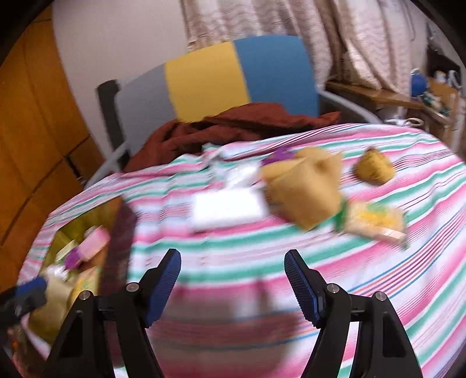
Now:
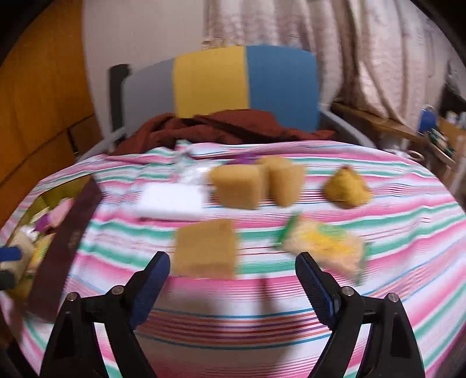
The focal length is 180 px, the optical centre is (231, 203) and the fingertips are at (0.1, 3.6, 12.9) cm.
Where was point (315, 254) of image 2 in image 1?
[371, 230]
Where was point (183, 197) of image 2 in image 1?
[239, 201]
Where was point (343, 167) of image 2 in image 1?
[368, 148]
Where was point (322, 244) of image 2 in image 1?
[373, 220]
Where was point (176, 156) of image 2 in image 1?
[205, 161]
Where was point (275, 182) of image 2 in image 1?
[320, 173]
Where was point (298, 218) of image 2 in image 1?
[349, 201]
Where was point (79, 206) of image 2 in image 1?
[118, 232]
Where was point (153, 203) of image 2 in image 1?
[209, 213]
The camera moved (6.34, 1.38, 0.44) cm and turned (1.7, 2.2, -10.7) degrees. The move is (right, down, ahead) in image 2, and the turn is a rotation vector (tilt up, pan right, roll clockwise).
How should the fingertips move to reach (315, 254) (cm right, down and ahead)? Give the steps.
In image 1: (371, 230)
Lens distortion: too large to triangulate
Estimated depth ≈ 15.9 cm
Right of the camera ≈ 8.2 cm
Down from the camera ≈ 5.0 cm
From the fingertips = (right, down, depth) - fingertips = (8.2, 5.0, 15.9) - (0.1, 3.6, 12.9) = (8.1, 1.4, 3.0) cm
If I closed now, would that point be between the fingertips? no
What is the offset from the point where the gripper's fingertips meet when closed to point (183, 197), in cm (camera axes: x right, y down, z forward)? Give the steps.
In image 1: (239, 201)
Lens distortion: small
With the camera's turn undone = (239, 201) rotated by (-1.7, -2.2, 10.7) degrees = (232, 207)
Parallax in x = 232 - 183 = 49 px
Pixels from centre = 232 - 231 = 1 px
Depth = (focal length × move right - pixels from centre × move ahead) / parallax = (180 × 6.34 - 1 × 0.44) / 49 = (1141.2 - 0.44) / 49 = 1140.76 / 49 = 23.3 cm
Right of the camera ≈ -6.5 cm
Down from the camera ≈ -0.9 cm
From the fingertips = (right, down, depth) - fingertips = (-6.5, -0.9, 23.3) - (0.1, 3.6, 12.9) = (-6.6, -4.5, 10.4) cm
If I closed now, would that point be between the fingertips? no
